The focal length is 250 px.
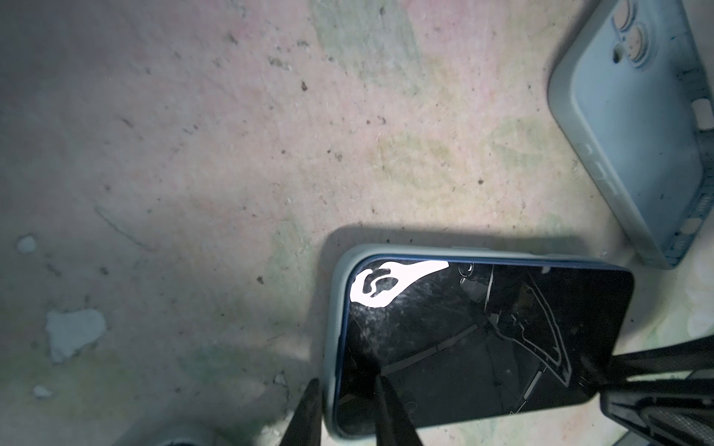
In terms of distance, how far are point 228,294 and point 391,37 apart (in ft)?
0.33

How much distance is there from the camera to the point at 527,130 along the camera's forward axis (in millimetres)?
112

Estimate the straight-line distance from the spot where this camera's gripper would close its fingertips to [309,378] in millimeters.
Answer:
15

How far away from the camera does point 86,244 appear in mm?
70

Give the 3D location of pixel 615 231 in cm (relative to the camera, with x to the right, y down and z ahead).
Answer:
(15.6, -0.7, 14.5)

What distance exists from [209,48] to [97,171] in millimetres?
44

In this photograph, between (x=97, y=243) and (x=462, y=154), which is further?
(x=462, y=154)

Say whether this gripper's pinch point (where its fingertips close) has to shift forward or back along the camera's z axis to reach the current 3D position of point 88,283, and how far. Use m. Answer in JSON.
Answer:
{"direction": "back", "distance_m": 0.023}

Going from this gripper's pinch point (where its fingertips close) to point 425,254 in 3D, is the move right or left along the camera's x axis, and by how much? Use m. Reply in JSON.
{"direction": "right", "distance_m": 0.029}

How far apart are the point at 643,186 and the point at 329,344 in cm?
19.3

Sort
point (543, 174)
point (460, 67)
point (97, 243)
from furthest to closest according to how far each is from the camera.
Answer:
point (543, 174)
point (460, 67)
point (97, 243)

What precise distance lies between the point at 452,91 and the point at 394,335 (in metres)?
0.09

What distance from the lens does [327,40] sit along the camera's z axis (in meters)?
0.08

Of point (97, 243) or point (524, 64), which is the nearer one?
point (97, 243)

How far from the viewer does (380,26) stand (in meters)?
0.09

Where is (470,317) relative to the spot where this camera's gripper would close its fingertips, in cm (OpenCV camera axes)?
(5.0, -2.3, 0.6)

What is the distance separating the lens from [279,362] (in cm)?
9.3

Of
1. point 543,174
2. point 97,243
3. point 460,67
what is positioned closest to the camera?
point 97,243

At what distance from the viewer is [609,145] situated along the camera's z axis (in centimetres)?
12.7

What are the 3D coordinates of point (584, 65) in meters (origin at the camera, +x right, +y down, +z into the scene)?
(0.104, -0.073, 0.110)

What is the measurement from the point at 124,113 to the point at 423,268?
0.327 ft

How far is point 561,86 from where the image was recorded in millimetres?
108

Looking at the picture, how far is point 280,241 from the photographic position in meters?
0.09

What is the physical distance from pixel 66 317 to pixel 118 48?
2.76 inches

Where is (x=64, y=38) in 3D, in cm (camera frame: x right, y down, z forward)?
(-6.9, -4.8, 6.2)

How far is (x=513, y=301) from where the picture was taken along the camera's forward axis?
0.10 m

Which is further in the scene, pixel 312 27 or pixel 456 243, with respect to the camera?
pixel 456 243
